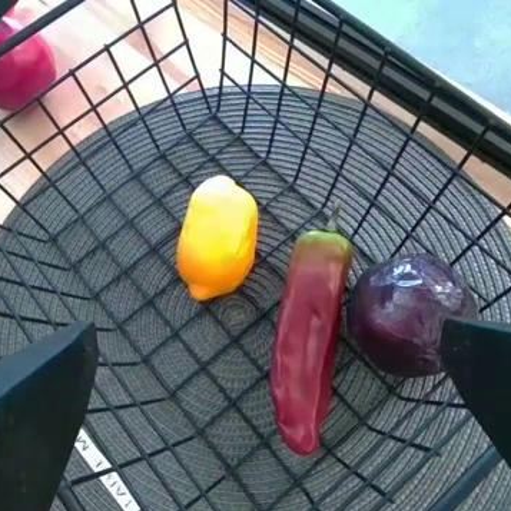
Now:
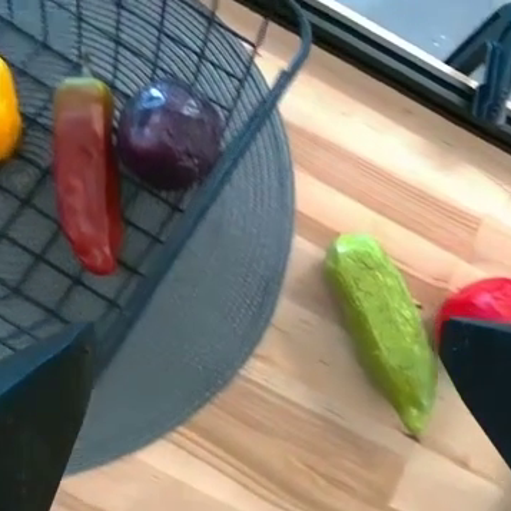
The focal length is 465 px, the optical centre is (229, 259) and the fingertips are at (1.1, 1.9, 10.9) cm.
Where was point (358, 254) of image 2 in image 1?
out of view
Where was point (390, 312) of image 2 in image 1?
out of view
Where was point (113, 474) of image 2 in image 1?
out of view
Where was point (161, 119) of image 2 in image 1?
[413, 303]
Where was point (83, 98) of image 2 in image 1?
[325, 254]
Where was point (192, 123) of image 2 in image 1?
[447, 314]
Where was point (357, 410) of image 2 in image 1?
out of view
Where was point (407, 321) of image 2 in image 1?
out of view
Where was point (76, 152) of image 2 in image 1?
[305, 310]
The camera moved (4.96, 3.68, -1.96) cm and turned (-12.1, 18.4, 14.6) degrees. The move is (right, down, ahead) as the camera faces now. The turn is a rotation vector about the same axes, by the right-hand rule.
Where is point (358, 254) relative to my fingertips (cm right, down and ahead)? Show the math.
In image 1: out of view, so can't triangulate
Estimated depth ~ 30.0 cm
Right of the camera = (x - centre x) * depth / focal length = (358 - 229) * 30.0 / 465 = 8.3 cm
Down from the camera = (y - centre y) * depth / focal length = (254 - 259) * 30.0 / 465 = -0.3 cm
From the fingertips = (right, down, depth) - fingertips = (8.3, -0.3, 30.0) - (1.1, 1.9, 10.9) = (7.2, -2.2, 19.1) cm
Is that point where the fingertips would close? no
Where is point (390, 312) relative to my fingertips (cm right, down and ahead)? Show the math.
In image 1: out of view, so can't triangulate
Estimated depth ~ 29.5 cm
Right of the camera = (x - centre x) * depth / focal length = (390 - 229) * 29.5 / 465 = 10.2 cm
Down from the camera = (y - centre y) * depth / focal length = (312 - 259) * 29.5 / 465 = 3.4 cm
From the fingertips = (right, down, depth) - fingertips = (10.2, 3.4, 29.5) - (1.1, 1.9, 10.9) = (9.1, 1.5, 18.6) cm
Is that point where the fingertips would close? no
